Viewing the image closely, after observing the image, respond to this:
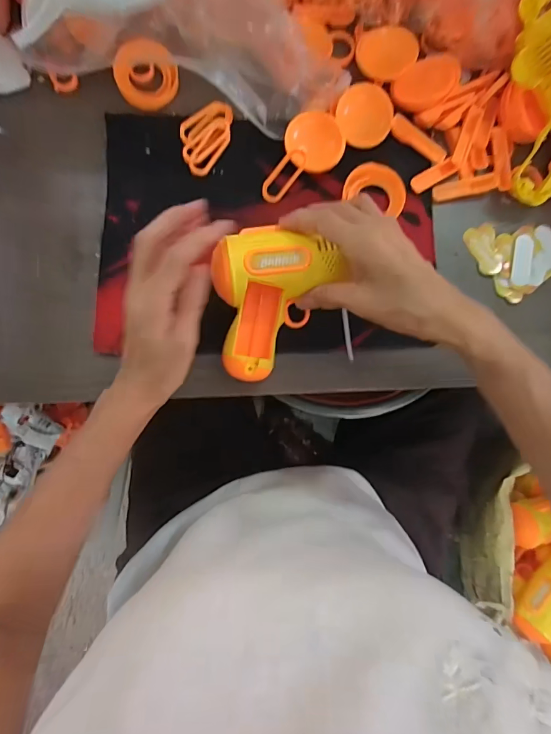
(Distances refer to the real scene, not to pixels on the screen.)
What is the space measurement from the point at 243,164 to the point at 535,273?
0.999 feet

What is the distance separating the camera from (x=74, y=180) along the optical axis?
1.221 feet

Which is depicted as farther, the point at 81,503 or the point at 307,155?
the point at 307,155

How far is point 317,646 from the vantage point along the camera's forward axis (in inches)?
7.29

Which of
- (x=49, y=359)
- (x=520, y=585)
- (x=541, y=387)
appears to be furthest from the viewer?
(x=520, y=585)

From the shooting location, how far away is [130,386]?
292mm

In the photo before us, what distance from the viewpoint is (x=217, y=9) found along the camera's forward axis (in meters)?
0.344

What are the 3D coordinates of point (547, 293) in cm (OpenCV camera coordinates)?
(30.8, -8.3, 44.6)

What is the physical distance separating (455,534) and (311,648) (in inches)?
19.74

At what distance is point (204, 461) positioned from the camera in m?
0.483

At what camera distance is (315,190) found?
385 mm

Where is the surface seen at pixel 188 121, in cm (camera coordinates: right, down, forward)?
(-8.3, -23.5, 37.7)

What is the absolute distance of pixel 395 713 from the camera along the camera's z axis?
0.536 feet

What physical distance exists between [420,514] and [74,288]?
465mm

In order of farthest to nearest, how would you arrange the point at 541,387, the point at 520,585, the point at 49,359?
the point at 520,585, the point at 49,359, the point at 541,387

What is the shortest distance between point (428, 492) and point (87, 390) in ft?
1.356

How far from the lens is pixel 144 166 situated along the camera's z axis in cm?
37.4

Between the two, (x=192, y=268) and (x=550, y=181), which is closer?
(x=192, y=268)

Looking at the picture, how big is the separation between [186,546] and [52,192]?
13.31 inches

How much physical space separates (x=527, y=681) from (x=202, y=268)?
0.957 feet

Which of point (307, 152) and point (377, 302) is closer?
point (377, 302)

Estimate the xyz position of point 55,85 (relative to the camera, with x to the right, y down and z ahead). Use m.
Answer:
(-0.210, -0.269, 0.378)

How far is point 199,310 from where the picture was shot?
29.2cm
